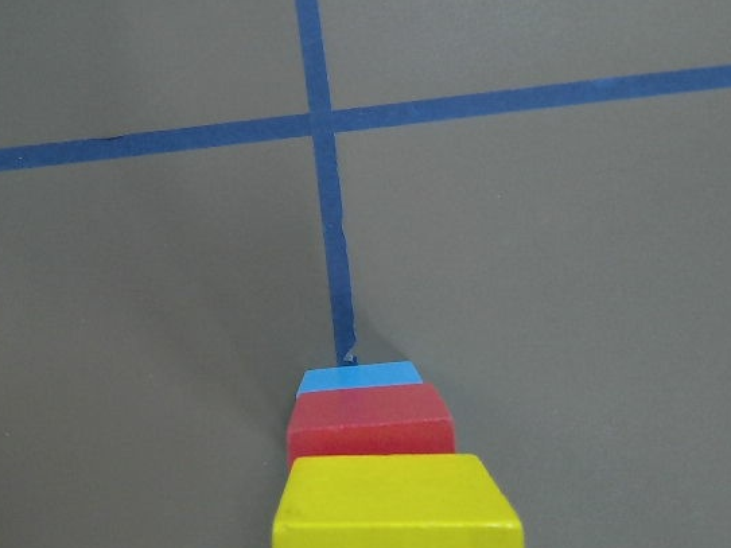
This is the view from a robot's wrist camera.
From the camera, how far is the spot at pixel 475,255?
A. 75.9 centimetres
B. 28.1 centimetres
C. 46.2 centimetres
B
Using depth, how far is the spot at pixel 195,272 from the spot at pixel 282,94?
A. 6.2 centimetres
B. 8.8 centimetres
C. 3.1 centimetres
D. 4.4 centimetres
B
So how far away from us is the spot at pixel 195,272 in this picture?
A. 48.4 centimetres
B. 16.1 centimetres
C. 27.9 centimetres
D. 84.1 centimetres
C
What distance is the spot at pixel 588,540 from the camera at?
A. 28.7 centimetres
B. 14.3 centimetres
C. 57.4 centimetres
A
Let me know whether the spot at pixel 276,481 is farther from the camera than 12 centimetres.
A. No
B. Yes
B
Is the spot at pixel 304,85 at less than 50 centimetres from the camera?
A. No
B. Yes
B
